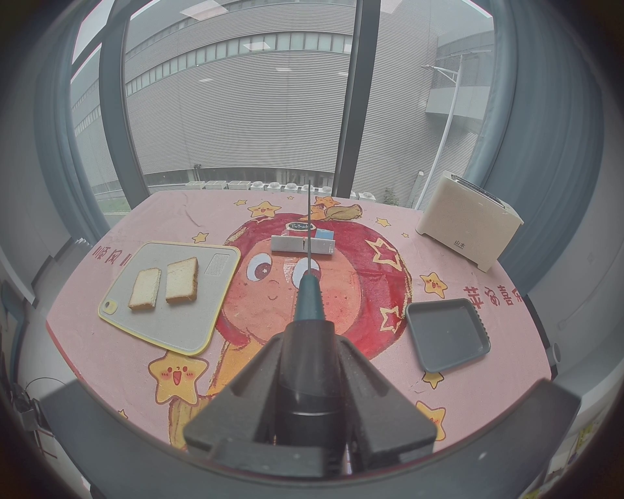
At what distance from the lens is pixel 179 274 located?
228mm

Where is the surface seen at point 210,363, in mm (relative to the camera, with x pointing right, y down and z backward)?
(-120, 133, -159)

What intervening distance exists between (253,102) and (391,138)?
67.6 centimetres

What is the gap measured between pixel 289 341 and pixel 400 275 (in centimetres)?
27.2

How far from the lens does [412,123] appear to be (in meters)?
0.60

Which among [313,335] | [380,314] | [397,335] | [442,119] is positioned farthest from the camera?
[442,119]

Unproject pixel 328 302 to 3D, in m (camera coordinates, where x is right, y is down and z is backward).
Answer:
(0.024, 0.075, -0.238)

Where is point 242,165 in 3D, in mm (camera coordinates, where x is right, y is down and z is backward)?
(-378, -464, -829)

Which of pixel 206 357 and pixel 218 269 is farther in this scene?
pixel 218 269

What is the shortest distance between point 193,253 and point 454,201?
21.57 inches

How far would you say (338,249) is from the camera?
324mm

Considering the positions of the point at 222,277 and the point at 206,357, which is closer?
the point at 206,357

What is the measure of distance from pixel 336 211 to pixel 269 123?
628 millimetres

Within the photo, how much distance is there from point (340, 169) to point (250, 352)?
28.62 inches

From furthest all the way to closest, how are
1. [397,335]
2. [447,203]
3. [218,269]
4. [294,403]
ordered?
[447,203] → [218,269] → [397,335] → [294,403]

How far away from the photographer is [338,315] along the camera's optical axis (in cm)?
22.4

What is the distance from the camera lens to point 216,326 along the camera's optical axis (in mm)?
194

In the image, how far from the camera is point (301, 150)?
0.76 metres

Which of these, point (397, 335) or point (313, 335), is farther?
point (397, 335)

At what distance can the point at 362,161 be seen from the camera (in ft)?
2.48

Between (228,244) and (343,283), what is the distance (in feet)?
0.74

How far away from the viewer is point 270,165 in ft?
2.71

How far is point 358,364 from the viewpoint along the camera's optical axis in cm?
6.4
